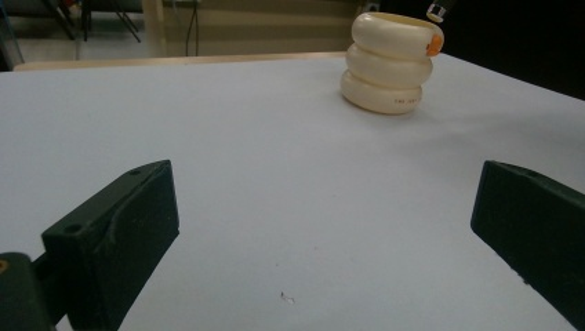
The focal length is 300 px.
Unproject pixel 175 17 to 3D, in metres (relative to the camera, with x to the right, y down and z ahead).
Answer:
(-0.546, -0.695, 1.392)

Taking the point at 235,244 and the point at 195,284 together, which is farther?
the point at 235,244

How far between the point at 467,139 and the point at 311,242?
0.248 metres

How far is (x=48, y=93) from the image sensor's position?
296 mm

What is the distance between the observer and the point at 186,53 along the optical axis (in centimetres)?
149.3

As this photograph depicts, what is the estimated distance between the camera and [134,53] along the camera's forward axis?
2.509 metres

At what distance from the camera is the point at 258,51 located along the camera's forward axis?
1647 mm

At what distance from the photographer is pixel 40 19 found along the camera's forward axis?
3.031 meters

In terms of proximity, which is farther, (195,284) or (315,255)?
(315,255)

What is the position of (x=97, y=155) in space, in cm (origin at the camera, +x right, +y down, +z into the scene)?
(-14.8, -0.8, 22.5)

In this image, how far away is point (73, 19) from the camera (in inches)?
119.65

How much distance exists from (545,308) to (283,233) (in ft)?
0.506

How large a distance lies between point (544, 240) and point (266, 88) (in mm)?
347

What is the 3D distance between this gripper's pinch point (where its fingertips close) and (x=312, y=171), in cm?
13.4

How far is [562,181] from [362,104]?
0.687 ft

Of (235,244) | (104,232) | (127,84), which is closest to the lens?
(104,232)

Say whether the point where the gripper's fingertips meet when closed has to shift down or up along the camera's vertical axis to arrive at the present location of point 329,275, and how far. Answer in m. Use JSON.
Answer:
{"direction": "down", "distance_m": 0.059}

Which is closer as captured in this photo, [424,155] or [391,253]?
[391,253]

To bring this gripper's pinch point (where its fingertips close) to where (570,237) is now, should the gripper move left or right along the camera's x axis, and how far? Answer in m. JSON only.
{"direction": "right", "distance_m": 0.048}

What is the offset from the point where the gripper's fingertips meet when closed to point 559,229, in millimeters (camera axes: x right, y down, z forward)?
(47, 12, -48)

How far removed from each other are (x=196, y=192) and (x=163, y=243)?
5.02 inches

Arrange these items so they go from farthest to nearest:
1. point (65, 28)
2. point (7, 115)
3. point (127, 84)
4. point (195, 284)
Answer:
point (65, 28) > point (127, 84) > point (7, 115) > point (195, 284)

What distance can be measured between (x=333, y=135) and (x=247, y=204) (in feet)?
0.435

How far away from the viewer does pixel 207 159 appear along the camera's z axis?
24.1 cm

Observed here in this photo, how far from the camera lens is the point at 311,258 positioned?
174 millimetres

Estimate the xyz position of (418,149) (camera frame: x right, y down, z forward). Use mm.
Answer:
(127, -16, 300)

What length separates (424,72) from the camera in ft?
1.092
